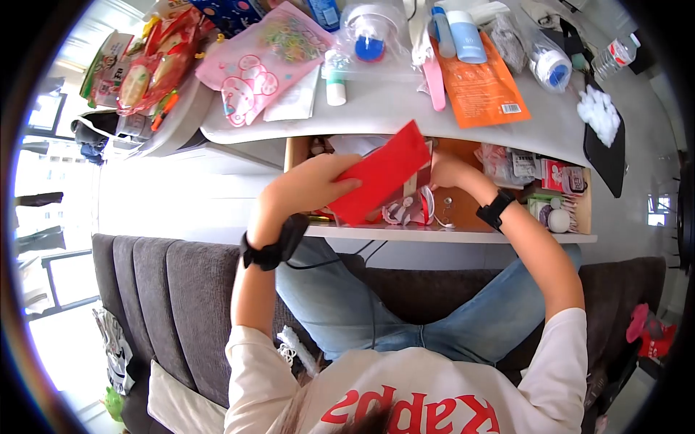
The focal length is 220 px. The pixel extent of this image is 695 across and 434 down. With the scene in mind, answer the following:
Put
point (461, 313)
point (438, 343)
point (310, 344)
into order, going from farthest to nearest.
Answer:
point (310, 344) > point (461, 313) > point (438, 343)

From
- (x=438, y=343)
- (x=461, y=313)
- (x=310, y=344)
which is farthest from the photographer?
(x=310, y=344)

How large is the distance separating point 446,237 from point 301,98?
335 millimetres

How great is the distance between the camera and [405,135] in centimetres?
26.4

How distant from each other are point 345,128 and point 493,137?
0.735 ft

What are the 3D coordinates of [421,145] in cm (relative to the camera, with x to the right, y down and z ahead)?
(9.1, -10.2, 28.7)

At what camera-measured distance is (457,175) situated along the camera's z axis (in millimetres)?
295

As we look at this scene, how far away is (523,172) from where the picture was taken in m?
0.310

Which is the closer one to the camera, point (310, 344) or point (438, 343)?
point (438, 343)

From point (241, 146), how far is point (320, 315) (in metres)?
0.490

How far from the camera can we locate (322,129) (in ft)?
1.010

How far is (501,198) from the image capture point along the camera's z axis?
0.240 metres

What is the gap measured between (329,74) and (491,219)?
308mm

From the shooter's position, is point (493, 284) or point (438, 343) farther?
point (493, 284)

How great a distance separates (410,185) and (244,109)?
0.982ft

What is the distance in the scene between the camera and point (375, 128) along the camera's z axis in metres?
0.302

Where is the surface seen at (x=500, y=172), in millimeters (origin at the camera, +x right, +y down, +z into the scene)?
(264, -86, 336)

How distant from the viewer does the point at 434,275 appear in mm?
502

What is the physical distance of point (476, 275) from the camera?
1.559ft

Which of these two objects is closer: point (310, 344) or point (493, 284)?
point (493, 284)

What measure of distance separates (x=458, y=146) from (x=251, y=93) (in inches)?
15.39

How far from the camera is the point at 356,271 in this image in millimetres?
542

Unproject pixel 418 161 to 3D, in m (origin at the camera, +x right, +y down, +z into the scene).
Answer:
(0.092, -0.085, 0.307)
